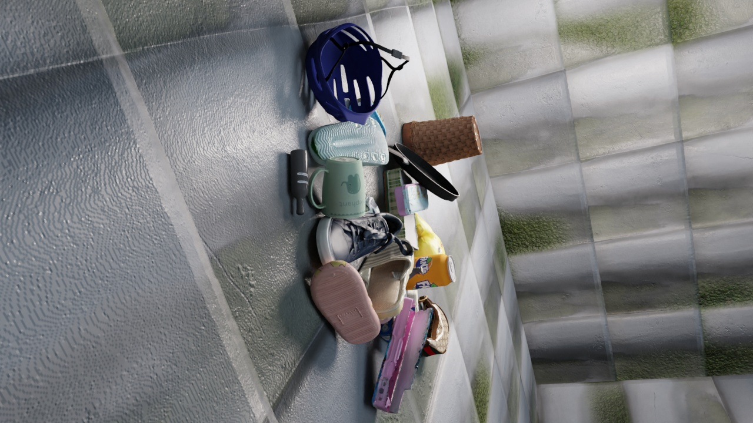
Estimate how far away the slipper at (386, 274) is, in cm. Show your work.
Edges: (394, 238), (393, 317)
Physical span parallel to the image plane ≈ 16.5 cm
Span in the image = √((394 - 393)² + (317 - 238)²) = 79 px
Focal length ≈ 540 px
Depth = focal length · physical span / span in the image = 540 · 16.5 / 79 = 112.8 cm
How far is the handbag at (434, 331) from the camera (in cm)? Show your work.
Edges: (426, 296), (431, 355)
Physical span parallel to the image plane ≈ 16.2 cm
Span in the image = √((431 - 426)² + (355 - 296)²) = 59 px
Depth = focal length · physical span / span in the image = 540 · 16.2 / 59 = 148.3 cm
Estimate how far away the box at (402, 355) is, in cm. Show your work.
Edges: (416, 304), (385, 411)
Physical span parallel to the image plane ≈ 23.2 cm
Span in the image = √((416 - 385)² + (411 - 304)²) = 111 px
Depth = focal length · physical span / span in the image = 540 · 23.2 / 111 = 112.9 cm
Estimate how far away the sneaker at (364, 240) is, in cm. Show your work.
Edges: (317, 250), (408, 242)
Physical span parallel to the image plane ≈ 18.0 cm
Span in the image = √((408 - 317)² + (250 - 242)²) = 91 px
Depth = focal length · physical span / span in the image = 540 · 18.0 / 91 = 106.8 cm
